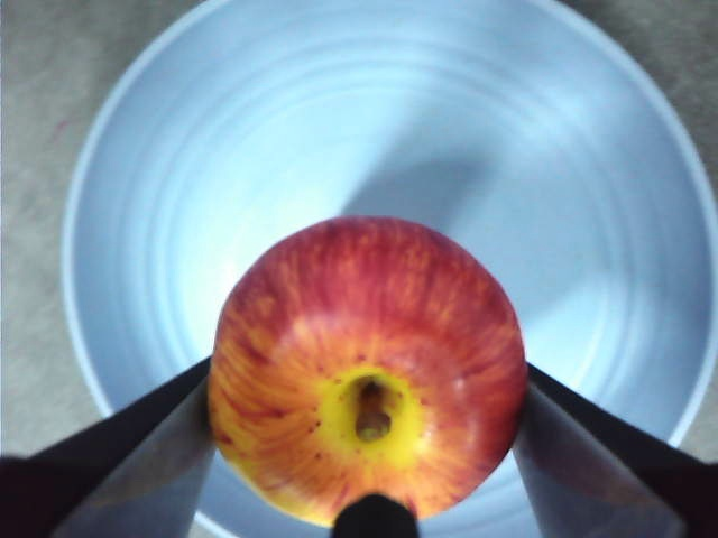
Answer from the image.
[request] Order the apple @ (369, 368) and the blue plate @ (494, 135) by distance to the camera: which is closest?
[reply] apple
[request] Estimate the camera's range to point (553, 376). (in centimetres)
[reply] 18.4
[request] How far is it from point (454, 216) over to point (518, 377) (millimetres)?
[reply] 81
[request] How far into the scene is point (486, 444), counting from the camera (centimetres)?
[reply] 9.9
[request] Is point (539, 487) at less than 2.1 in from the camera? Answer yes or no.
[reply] No.
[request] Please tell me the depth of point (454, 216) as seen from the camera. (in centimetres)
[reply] 17.4
